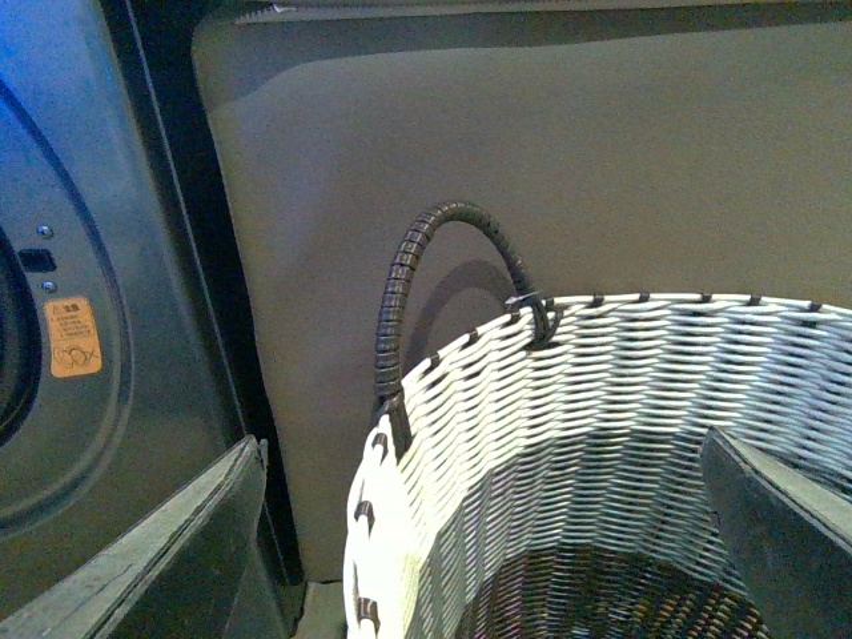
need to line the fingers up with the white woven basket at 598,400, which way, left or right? right
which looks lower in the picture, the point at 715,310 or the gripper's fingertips the gripper's fingertips
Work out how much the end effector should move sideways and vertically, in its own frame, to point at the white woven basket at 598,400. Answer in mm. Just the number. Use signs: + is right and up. (118, -174)
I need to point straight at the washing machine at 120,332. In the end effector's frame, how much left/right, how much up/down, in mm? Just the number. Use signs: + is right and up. (-219, -115)
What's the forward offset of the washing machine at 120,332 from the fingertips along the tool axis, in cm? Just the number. 23.5
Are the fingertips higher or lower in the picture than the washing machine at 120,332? lower
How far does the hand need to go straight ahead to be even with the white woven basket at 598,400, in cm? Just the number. 23.6
